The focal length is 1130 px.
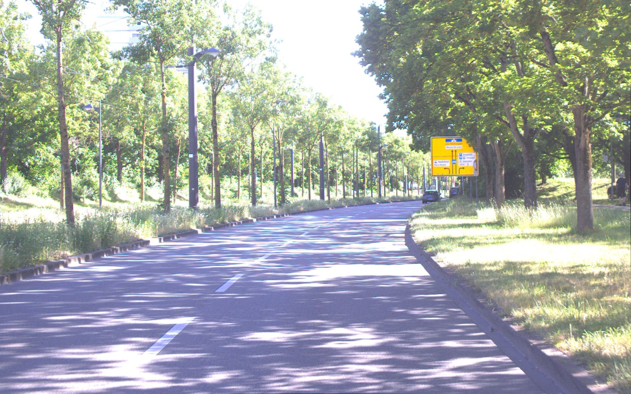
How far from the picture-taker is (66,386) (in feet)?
27.6

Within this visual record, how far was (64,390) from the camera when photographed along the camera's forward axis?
821 centimetres

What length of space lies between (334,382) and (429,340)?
97.1 inches

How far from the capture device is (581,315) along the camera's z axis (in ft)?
36.9

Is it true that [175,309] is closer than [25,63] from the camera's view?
Yes

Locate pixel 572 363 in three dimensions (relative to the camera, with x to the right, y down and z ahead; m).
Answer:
(1.98, 1.30, 8.61)

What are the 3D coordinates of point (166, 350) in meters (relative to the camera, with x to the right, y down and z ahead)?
(-1.33, 1.42, 10.21)

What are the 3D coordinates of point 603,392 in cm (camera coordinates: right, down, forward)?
(192, 131, 744)

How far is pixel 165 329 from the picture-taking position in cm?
1155

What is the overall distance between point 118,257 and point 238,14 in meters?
22.7

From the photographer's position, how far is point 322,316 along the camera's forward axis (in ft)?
42.0

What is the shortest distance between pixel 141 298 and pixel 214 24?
22036 millimetres

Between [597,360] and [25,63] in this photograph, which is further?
[25,63]

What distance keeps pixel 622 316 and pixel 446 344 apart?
193cm

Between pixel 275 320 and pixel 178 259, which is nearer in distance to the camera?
pixel 275 320

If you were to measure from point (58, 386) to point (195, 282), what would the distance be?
8648mm

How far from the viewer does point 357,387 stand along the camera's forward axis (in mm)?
8398

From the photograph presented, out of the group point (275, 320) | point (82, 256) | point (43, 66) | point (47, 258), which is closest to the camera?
point (275, 320)

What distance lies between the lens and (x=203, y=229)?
34443mm

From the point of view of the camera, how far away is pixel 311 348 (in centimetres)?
1027

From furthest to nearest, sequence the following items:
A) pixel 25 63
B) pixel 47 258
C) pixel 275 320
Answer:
pixel 25 63 > pixel 47 258 > pixel 275 320

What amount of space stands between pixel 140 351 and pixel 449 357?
2.74 metres

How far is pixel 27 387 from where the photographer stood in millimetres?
8337
